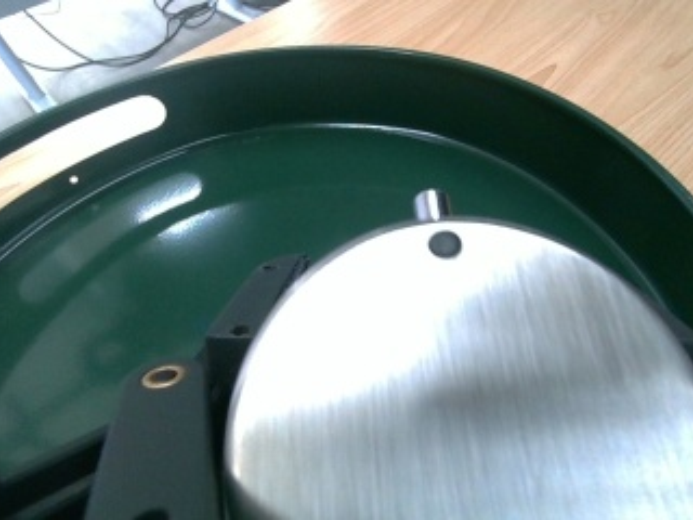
### Along the viewing direction, how far away is the spot at (237, 42) (centimetres)? Roughly is fine.
I'd estimate 35 centimetres.

### How far from the camera would you say the spot at (587, 68) is (centimetres)? Roughly is fine.
Estimated at 27 centimetres.

### Where along the depth axis is the spot at (555, 196), counting from the camera (centimetres)? Roughly is fine.
21 centimetres from the camera.

### Between the spot at (81, 22) and the spot at (360, 50), how far is it (centimetres)? Roughly is fine.
About 222 centimetres.

### distance the spot at (512, 326) and the spot at (587, 68)
Answer in centimetres. Roughly is fine.
Looks like 27 centimetres.

### Depth estimate for the spot at (512, 326), please. Answer in centimetres. Roughly is fine.
7 centimetres, roughly.

